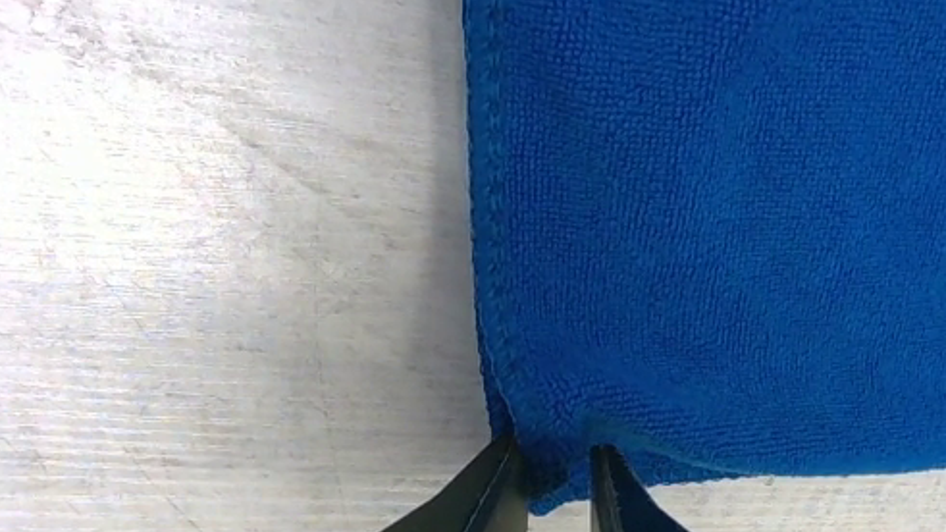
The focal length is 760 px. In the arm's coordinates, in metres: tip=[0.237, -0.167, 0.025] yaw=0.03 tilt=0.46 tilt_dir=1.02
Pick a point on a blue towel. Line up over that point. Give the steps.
Blue towel: pixel (837, 174)
Going straight down, the gripper lands at: (549, 440)
Offset right in the picture ≈ 0.057 m
Offset up in the picture ≈ 0.050 m
Picture right, in the arm's axes = (cos(yaw), sin(yaw)) = (cos(0.03), sin(0.03)) = (1.000, 0.030)
Picture up, in the arm's axes = (-sin(yaw), cos(yaw)) = (-0.030, 1.000)
Move = offset right × picture right + offset up × picture up = 0.057 × (1.000, 0.030) + 0.050 × (-0.030, 1.000) = (0.056, 0.052) m
Goal = tip + move = (0.237, -0.167) + (0.056, 0.052) = (0.293, -0.115) m
Distance to move = √(0.056² + 0.052²) = 0.076 m
Lined up to begin with (within 0.02 m)? 0.076 ≥ 0.02, so no
